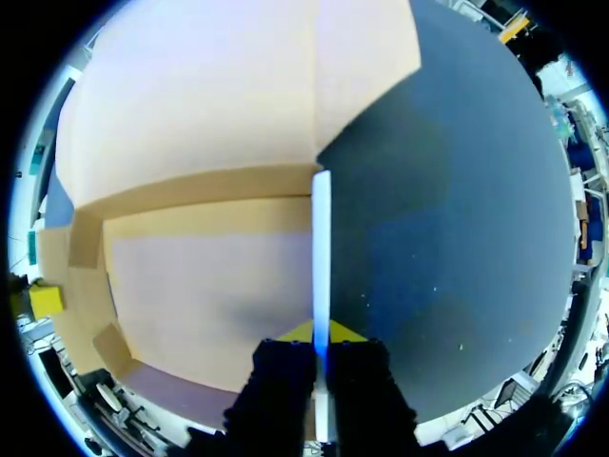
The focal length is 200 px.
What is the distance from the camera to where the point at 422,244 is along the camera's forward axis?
0.357 ft

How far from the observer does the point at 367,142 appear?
10.6cm

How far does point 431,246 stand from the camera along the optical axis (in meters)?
0.109

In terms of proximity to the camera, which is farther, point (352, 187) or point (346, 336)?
point (352, 187)

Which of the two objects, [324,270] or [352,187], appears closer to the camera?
[324,270]

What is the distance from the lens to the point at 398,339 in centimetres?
11.1

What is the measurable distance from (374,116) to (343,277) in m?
0.103

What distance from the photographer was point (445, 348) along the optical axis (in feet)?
0.371

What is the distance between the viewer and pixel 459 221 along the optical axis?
0.109 meters

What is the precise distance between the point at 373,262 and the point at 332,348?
0.055 m

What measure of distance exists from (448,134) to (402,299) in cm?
12.2

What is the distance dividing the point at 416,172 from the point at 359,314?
9.3 centimetres

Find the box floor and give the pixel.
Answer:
(210, 285)

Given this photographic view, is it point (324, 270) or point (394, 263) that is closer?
point (324, 270)

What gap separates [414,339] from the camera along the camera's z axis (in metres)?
0.112

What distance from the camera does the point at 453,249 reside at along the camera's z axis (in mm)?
109

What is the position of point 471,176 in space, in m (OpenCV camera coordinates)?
(0.112, -0.049, 0.108)

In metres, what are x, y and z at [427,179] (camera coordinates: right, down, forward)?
(0.069, -0.041, 0.107)
